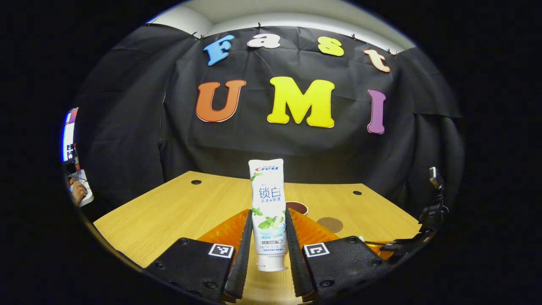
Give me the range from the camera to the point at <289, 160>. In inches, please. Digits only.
27.2
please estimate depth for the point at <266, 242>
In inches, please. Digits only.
4.0
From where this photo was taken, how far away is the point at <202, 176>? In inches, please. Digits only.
27.4
